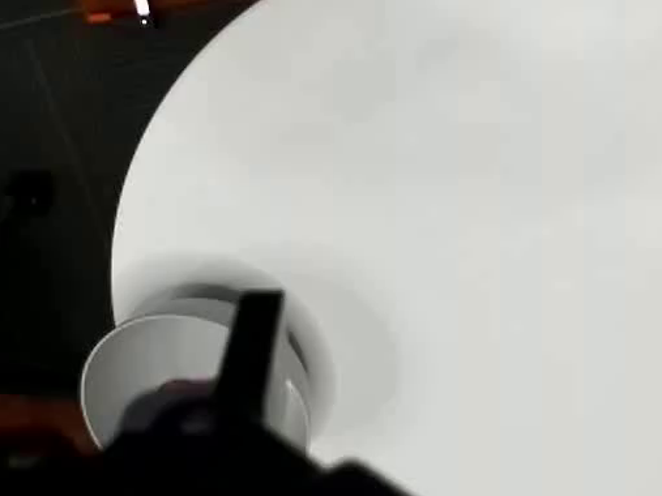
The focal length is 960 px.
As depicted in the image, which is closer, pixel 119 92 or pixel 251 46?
pixel 251 46

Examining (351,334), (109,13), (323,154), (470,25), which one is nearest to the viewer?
(470,25)

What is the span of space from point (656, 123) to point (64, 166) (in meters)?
1.323

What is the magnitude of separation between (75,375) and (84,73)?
0.633 metres

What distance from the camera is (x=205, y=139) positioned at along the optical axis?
25.49 inches

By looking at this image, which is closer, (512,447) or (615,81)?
(615,81)

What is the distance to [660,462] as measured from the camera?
2.277 feet

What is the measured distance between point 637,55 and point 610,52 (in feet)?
0.053

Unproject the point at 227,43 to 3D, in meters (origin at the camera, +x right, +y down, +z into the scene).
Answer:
(-0.066, -0.131, 0.613)

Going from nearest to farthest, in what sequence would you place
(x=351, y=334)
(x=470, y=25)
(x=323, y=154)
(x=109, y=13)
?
(x=470, y=25)
(x=323, y=154)
(x=351, y=334)
(x=109, y=13)

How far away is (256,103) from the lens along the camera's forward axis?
2.063 feet

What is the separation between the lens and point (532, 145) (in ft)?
1.981

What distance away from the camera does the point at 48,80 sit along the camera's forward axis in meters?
1.640

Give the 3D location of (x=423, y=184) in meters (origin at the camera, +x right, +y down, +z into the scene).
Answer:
(0.062, -0.042, 0.632)

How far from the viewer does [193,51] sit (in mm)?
1553

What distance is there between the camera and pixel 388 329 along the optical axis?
2.265 ft

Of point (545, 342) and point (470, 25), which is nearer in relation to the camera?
point (470, 25)

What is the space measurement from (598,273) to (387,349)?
162 millimetres

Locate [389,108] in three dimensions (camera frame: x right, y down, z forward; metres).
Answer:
(0.038, -0.089, 0.611)

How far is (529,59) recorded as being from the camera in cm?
57.9

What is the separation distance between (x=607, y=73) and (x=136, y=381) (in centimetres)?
40.8

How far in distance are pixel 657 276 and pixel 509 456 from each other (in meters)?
0.183

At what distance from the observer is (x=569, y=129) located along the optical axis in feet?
1.951
